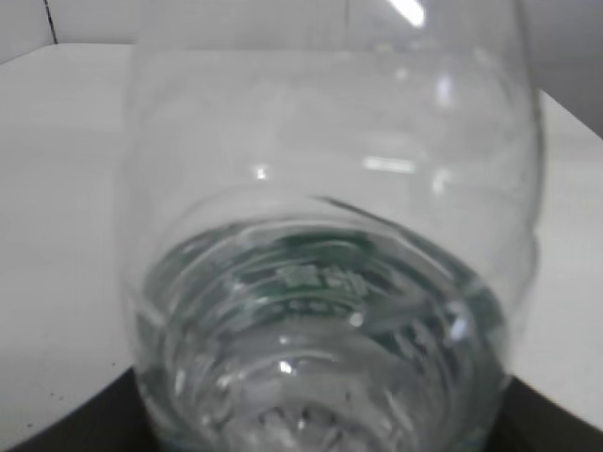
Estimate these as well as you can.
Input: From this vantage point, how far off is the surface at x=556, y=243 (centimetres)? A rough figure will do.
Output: around 21 cm
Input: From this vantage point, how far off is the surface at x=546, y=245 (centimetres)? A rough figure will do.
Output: around 20 cm
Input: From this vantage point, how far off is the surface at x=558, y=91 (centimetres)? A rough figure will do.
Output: around 45 cm
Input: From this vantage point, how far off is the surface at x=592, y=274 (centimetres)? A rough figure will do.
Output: around 19 cm
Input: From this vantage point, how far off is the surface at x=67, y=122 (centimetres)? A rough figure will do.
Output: around 32 cm
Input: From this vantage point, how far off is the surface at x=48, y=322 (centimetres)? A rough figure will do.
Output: around 17 cm
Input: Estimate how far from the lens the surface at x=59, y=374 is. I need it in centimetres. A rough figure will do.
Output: around 15 cm
